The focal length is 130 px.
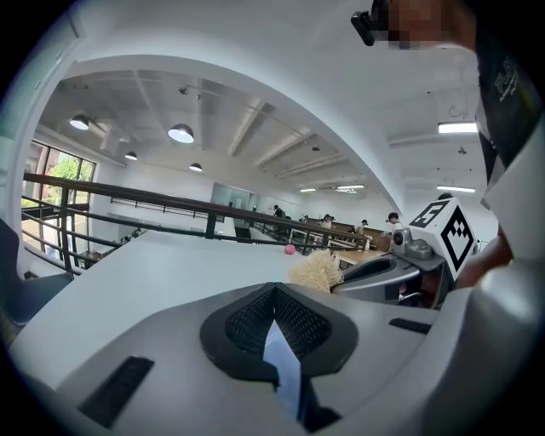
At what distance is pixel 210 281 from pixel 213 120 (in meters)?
4.95

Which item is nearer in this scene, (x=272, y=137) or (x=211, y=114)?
(x=211, y=114)

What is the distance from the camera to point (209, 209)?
2.811 ft

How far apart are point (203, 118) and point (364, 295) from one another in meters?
5.23

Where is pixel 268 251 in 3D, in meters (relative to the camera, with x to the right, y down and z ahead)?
(-0.027, 0.223, 0.858)

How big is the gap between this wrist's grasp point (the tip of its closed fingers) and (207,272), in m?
0.41

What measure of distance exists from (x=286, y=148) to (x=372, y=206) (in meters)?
4.39

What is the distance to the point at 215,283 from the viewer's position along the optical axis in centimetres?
36.0

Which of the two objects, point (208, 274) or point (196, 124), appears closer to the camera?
point (208, 274)

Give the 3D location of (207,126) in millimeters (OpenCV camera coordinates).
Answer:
(-2322, -3310, 3691)

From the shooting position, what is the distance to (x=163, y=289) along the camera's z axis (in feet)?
0.82

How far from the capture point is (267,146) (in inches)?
189.48

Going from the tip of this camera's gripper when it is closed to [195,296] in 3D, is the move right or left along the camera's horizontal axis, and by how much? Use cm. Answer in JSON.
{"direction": "left", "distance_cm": 20.7}

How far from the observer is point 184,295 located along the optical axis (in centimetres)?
26.2

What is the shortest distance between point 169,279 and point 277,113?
3927 millimetres

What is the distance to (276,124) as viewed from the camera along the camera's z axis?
344.7 centimetres

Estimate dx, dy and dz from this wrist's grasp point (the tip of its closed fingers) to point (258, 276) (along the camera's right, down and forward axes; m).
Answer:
(-0.064, 0.172, 0.368)

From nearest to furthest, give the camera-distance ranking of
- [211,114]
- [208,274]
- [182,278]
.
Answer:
[182,278], [208,274], [211,114]

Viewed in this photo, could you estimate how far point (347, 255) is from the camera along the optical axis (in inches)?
54.12

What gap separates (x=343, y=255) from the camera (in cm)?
135.8

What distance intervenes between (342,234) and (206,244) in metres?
1.59

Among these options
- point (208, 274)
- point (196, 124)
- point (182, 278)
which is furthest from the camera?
point (196, 124)

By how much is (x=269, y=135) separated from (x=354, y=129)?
3.25 m

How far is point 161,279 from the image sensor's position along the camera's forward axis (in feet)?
0.92

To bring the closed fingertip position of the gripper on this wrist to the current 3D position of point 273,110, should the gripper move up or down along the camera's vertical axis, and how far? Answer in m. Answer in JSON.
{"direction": "up", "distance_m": 2.885}

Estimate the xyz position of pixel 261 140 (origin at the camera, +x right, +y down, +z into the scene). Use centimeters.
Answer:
(-44.4, -300.5, 445.8)

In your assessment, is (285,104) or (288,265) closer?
(288,265)
